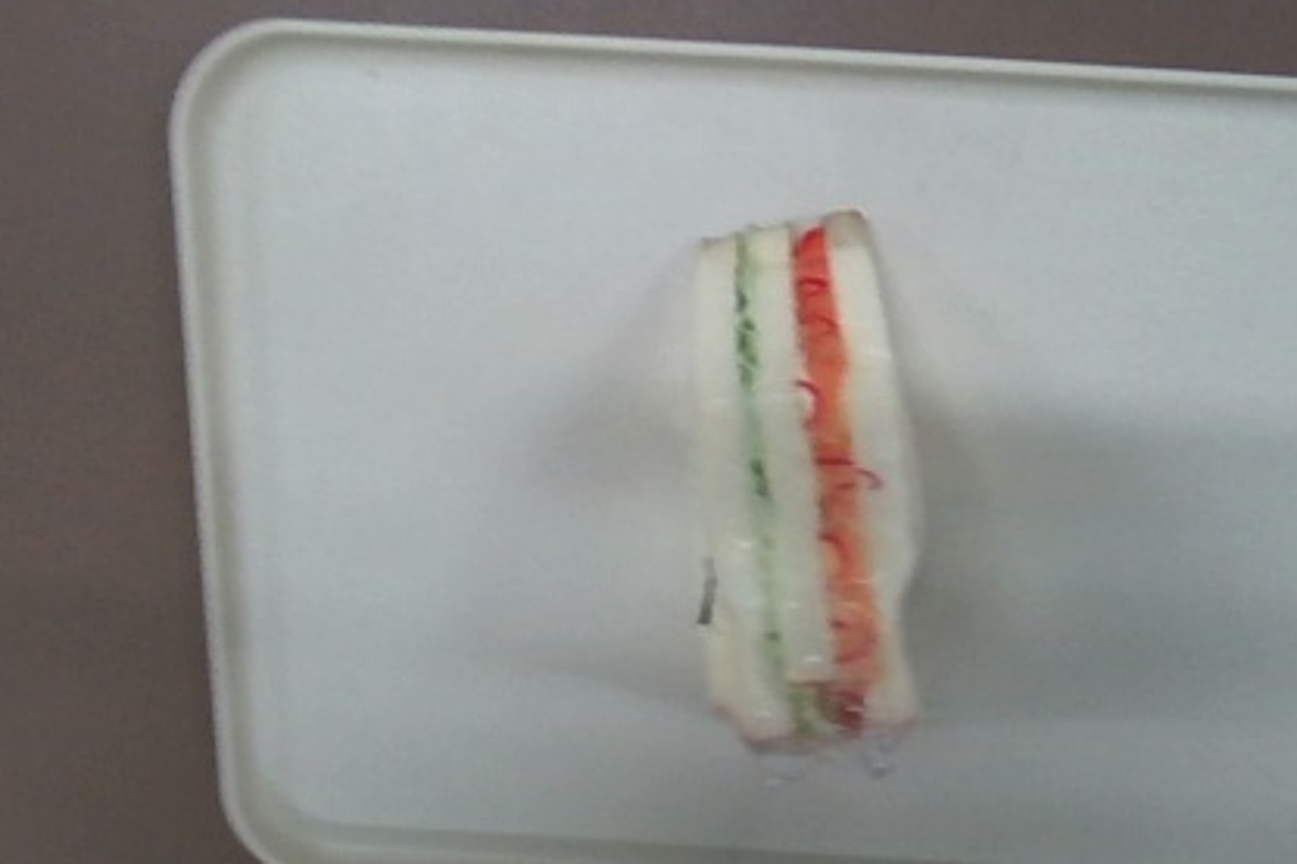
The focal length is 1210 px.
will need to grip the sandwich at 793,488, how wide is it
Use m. Approx. 0.053 meters.
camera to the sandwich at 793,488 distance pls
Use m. Approx. 0.294 meters.
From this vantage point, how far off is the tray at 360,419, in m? Approx. 0.361 meters.
